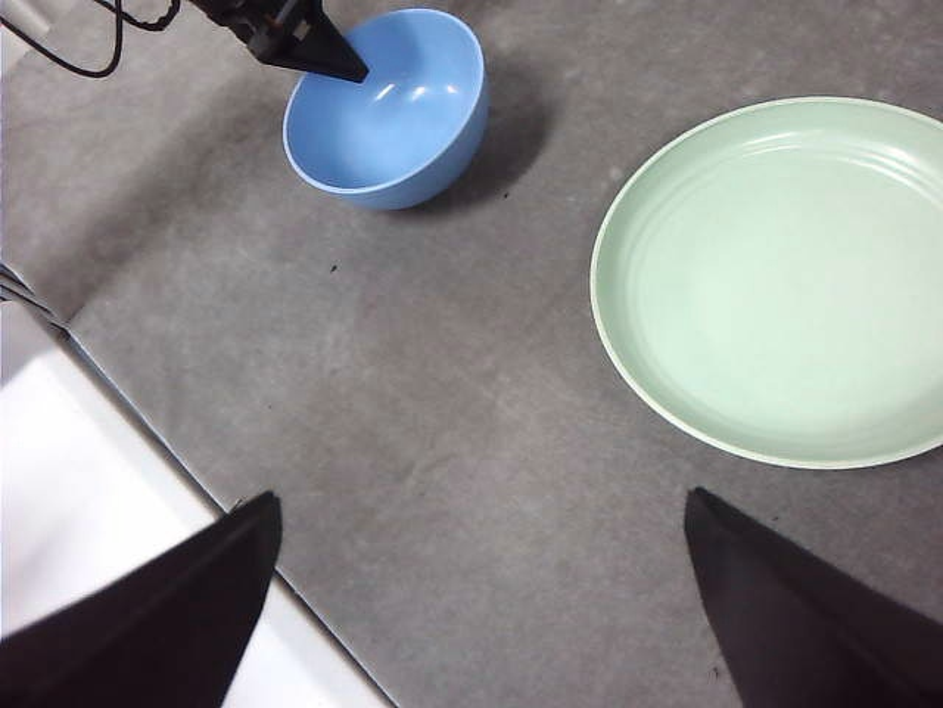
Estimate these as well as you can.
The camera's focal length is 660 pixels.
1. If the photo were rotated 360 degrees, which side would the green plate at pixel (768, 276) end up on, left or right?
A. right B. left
A
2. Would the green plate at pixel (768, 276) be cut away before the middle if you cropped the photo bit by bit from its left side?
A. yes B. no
B
